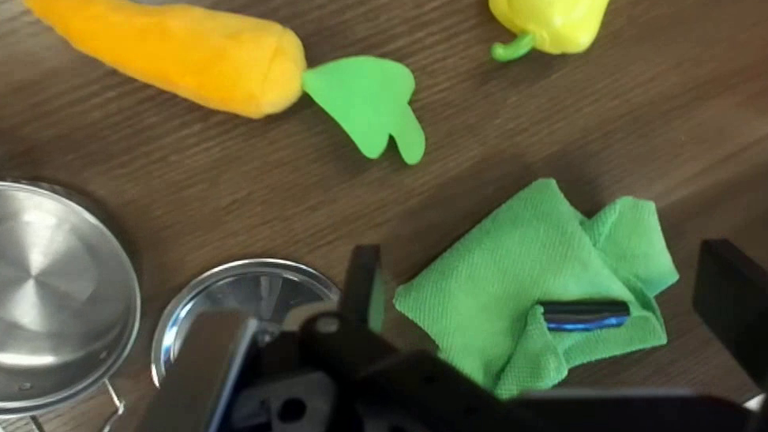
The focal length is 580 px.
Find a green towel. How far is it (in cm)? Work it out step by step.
Pixel: (540, 253)
Endpoints: (425, 330), (662, 238)
Apparent size = √((662 - 425)² + (330 - 238)²) = 254 px
Real size ≈ 12.6 cm
Depth = focal length × real size / apparent size = 580 × 12.6 / 254 = 28.8 cm
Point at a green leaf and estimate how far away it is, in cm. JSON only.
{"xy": [361, 87], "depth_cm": 24.5}
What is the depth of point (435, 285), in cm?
27.9
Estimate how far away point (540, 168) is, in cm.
30.0
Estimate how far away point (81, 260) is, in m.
0.256
